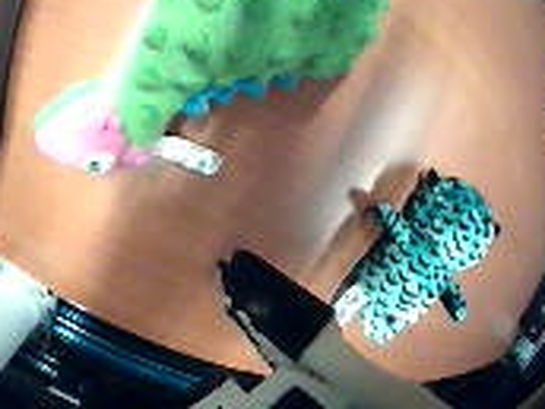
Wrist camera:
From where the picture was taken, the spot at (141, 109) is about 103 mm away.
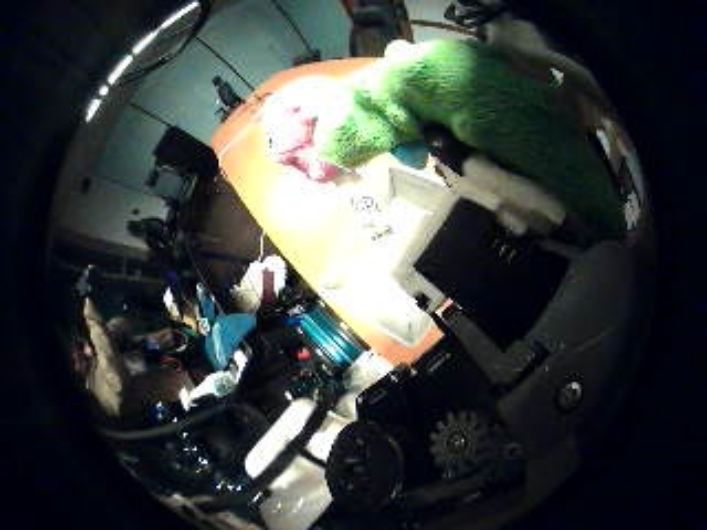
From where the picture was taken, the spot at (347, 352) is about 514 mm away.
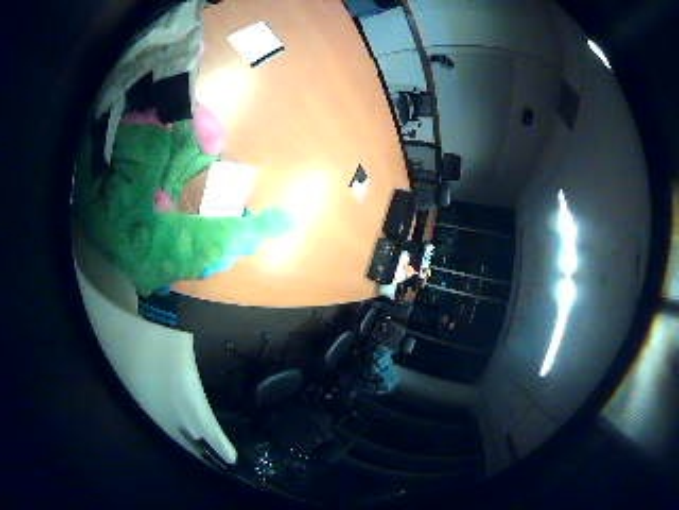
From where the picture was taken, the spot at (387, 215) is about 1291 mm away.
